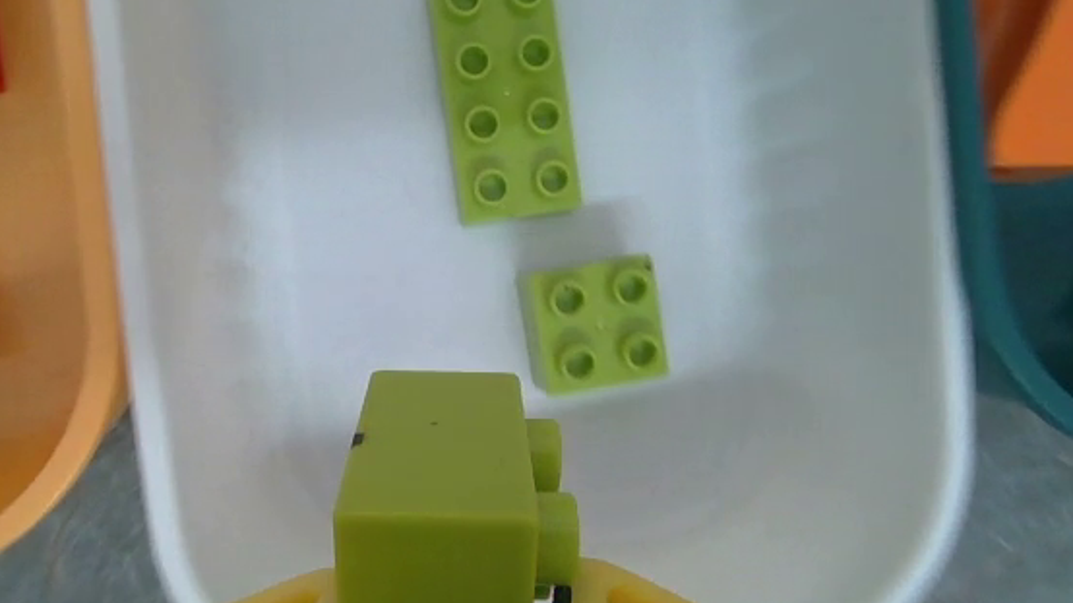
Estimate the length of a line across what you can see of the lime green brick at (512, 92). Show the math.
Physical size ≈ 3.1 cm
Endpoints: (444, 103), (563, 85)
Size in the image = sqrt((563 - 444)^2 + (103 - 85)^2) = 120 px
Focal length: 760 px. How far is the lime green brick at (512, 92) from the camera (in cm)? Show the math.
Distance = focal length * physical size / size in the image = 760 * 3.1 / 120 = 19.6 cm
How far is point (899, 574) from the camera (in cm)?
15.2
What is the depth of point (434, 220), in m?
0.205
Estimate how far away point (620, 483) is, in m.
0.213
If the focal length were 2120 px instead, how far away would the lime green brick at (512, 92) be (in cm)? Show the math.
Distance = focal length * physical size / size in the image = 2120 * 3.1 / 120 = 54.8 cm
